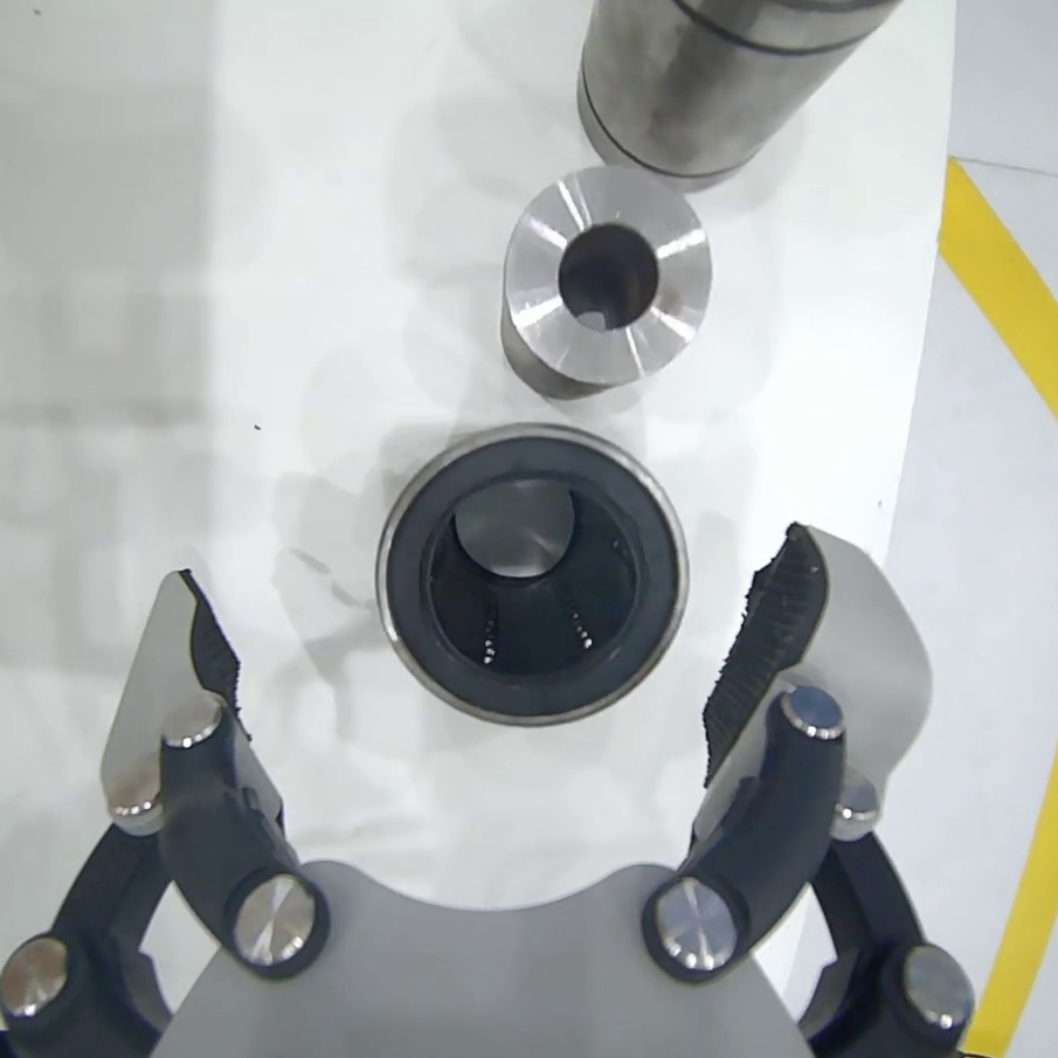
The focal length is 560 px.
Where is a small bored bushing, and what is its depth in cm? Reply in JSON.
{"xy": [606, 281], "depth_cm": 10.9}
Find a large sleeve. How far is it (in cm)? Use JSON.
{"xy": [716, 50], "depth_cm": 8.6}
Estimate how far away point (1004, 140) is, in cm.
64.3
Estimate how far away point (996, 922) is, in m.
0.812
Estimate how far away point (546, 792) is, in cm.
17.0
